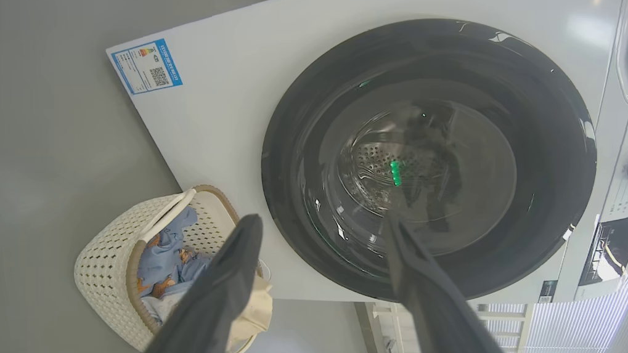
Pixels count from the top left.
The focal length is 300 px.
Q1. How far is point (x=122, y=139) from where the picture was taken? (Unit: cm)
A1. Looks like 50.6cm.

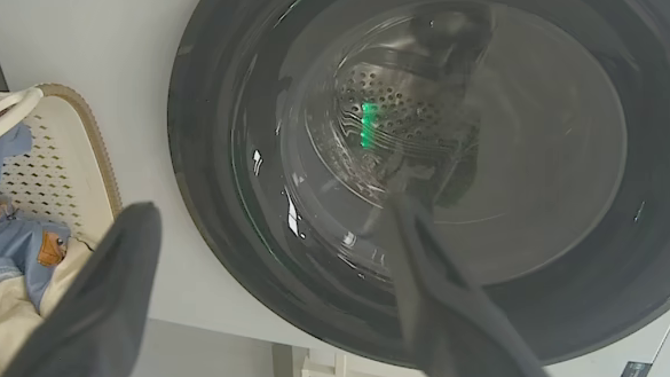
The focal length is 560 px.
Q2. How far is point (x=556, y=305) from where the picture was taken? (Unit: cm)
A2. Looks like 54.8cm.

